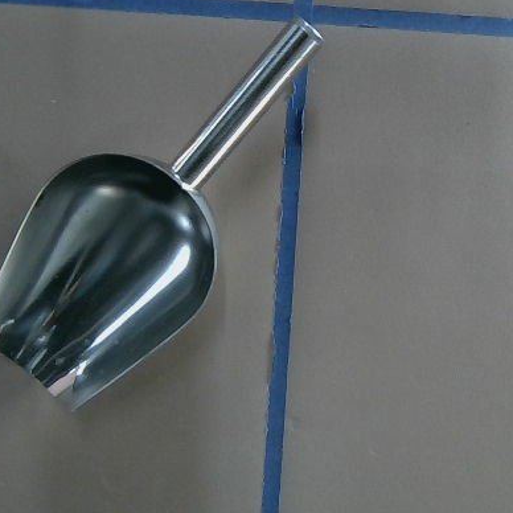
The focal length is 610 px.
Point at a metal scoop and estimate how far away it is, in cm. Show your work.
Pixel: (109, 267)
Edges: (24, 367), (306, 23)
Span in the image = √((306 - 24)² + (367 - 23)²) = 445 px
True span ≈ 22.8 cm
Distance from the camera = focal length × true span / span in the image = 610 × 22.8 / 445 = 31.3 cm
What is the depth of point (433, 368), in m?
0.347
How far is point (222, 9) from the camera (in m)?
0.334
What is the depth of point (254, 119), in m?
0.292
